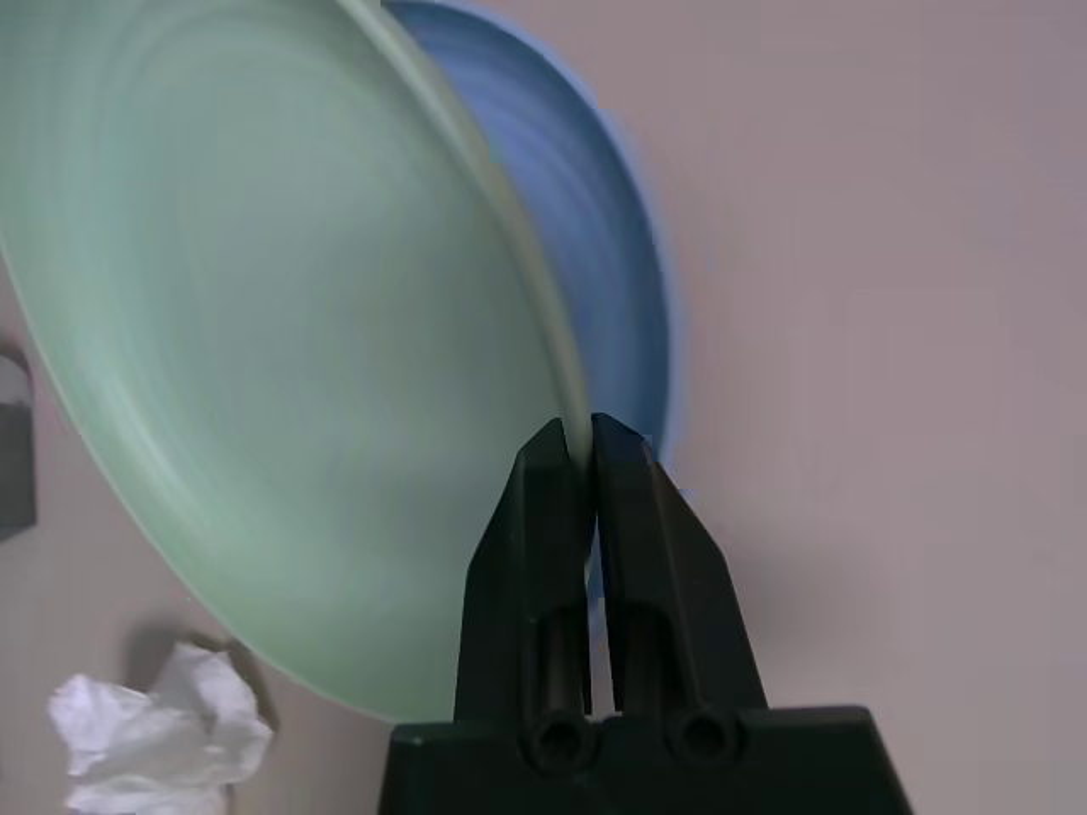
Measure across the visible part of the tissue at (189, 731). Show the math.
Real size ~ 6.0 cm
Opposite edges: (69, 754), (258, 718)
Size in the image = sqrt((258 - 69)**2 + (754 - 718)**2) = 192 px
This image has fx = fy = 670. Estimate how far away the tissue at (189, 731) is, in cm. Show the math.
Depth = focal length * real size / size in the image = 670 * 6.0 / 192 = 20.9 cm
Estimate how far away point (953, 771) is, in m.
0.147
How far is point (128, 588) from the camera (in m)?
0.256
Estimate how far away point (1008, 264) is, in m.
0.166
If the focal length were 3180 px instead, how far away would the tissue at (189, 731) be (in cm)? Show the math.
Depth = focal length * real size / size in the image = 3180 * 6.0 / 192 = 99.4 cm
